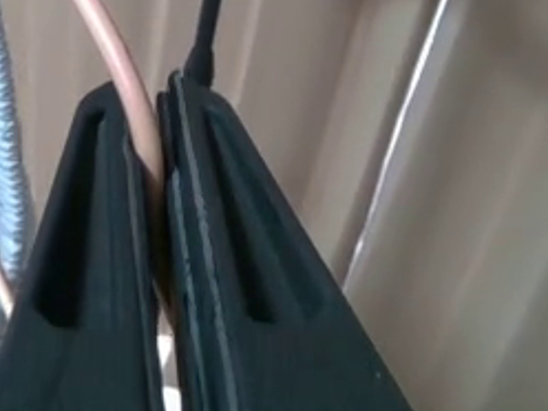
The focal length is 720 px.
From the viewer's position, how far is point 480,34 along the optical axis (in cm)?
69.6

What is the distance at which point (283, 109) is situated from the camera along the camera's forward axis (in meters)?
0.854

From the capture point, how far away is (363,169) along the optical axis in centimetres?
83.3

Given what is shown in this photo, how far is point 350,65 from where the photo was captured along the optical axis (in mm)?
790

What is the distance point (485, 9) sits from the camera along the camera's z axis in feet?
2.243

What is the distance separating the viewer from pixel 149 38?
0.940 meters

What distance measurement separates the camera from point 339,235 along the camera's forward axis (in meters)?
0.898

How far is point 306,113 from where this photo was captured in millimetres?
839

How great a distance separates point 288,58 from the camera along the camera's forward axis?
81.4 cm
